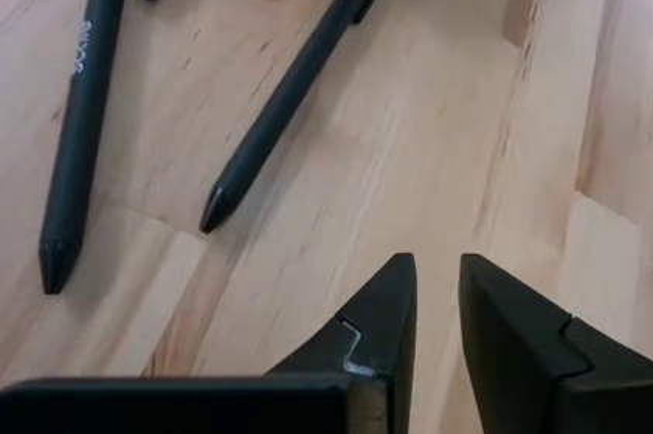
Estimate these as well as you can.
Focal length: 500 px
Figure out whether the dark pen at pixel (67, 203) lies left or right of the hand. left
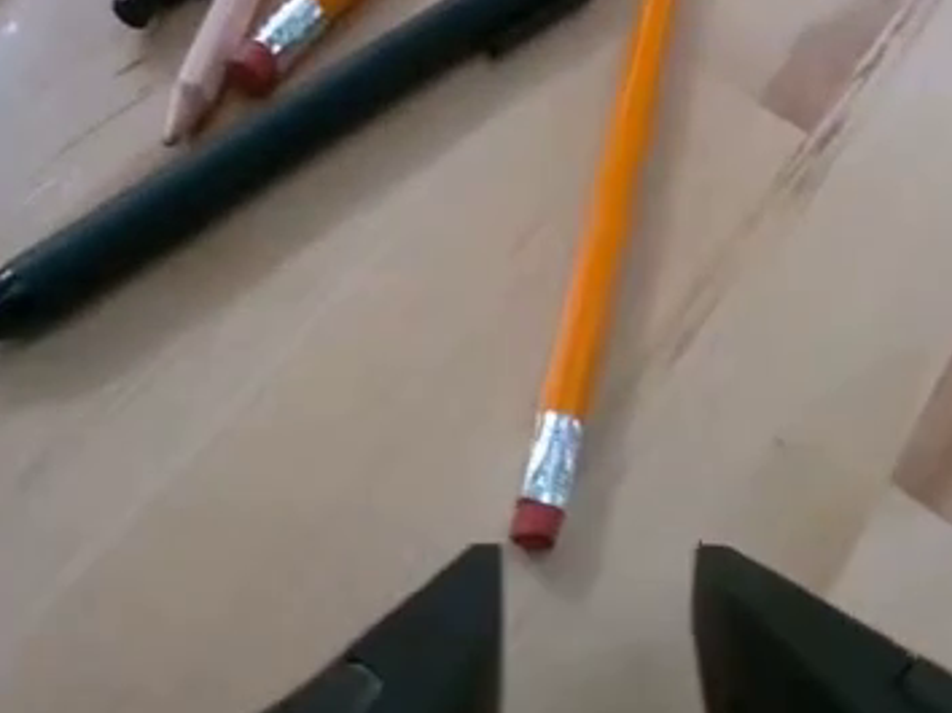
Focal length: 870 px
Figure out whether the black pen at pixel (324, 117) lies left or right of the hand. left
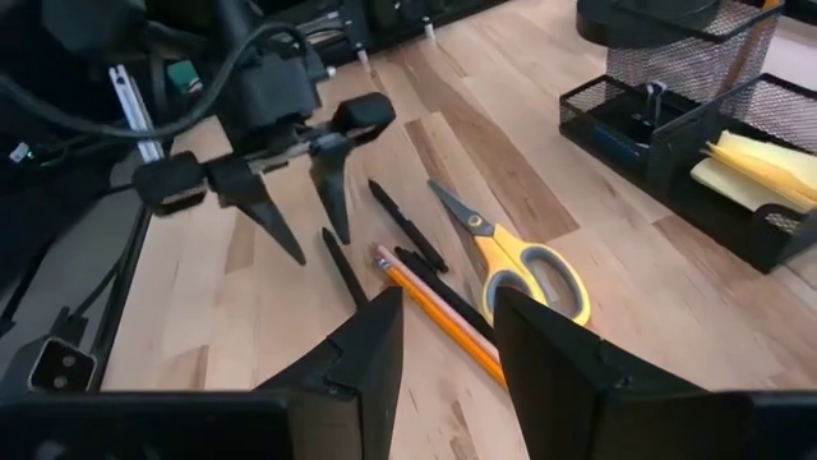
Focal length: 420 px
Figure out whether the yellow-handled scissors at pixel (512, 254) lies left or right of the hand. right
